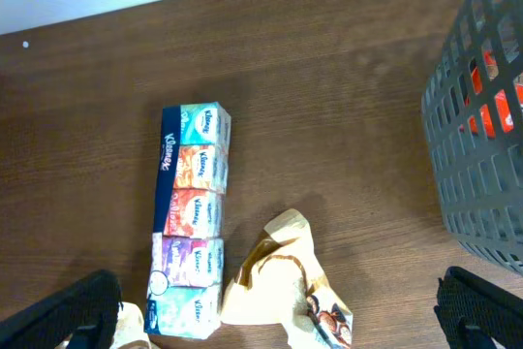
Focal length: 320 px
**In the left-right direction, how far is the beige snack wrapper at (279, 292) from the fingers (cm)?**
0.9 to the left

**How far is the multicolour tissue pack at (184, 297) displaced sideways from the gripper fingers (cm)?**
11.2 to the left

**Relative to the claw's center line in the wrist camera, how far up or down is the multicolour tissue pack at (184, 297) (cm)?**
19.7 down

**how much further does the gripper need to advance to be level with the beige snack wrapper at (279, 292)
[cm] Number only.**
18.9

